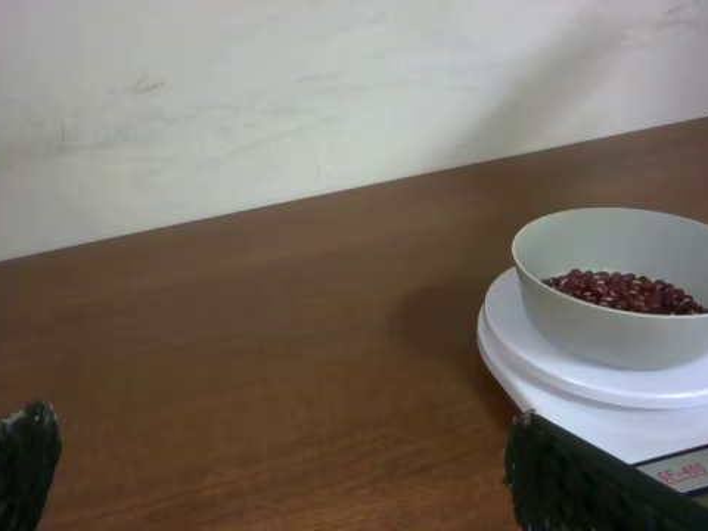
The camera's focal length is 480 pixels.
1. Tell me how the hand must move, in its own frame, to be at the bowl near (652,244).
right 234 mm, down 49 mm, forward 212 mm
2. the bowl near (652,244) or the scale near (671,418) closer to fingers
the scale
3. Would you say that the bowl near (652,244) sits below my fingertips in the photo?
no
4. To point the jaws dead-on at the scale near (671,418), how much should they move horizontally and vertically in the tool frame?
right 200 mm, down 108 mm
